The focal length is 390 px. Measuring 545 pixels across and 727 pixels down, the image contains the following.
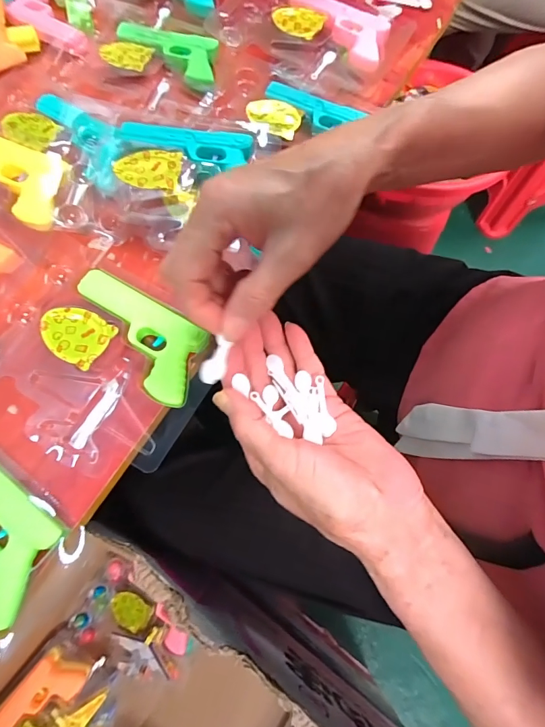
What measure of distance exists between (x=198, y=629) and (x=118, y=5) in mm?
598

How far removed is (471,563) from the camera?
225mm

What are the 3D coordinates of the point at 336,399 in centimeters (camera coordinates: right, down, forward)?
(4.2, 2.4, 25.6)

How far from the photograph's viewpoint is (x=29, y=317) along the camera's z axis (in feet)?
0.976

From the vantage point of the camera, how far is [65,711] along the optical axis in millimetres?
504

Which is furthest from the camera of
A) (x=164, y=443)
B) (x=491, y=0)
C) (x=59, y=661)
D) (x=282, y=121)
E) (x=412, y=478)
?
(x=491, y=0)

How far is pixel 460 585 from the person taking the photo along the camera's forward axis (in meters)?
0.211

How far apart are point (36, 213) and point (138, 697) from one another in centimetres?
65.2

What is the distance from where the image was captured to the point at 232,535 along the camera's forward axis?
405 millimetres

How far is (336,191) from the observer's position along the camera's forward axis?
20.2 centimetres

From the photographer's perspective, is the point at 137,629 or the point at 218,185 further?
the point at 137,629

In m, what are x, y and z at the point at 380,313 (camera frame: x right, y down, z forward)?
(0.132, -0.061, 0.479)

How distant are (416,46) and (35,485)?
571 millimetres

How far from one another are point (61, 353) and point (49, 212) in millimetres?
122

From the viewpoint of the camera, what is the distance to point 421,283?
0.464 meters

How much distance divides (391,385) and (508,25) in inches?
35.71

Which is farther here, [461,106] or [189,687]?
[189,687]

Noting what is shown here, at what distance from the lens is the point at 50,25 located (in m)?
0.405

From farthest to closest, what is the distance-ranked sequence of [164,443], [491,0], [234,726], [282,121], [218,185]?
[491,0] > [234,726] > [282,121] > [164,443] > [218,185]

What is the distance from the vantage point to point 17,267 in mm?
301

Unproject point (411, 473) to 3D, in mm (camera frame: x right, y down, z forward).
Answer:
(80, 63, 224)

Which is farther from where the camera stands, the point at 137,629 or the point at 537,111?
the point at 137,629

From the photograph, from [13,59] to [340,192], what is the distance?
0.416 metres
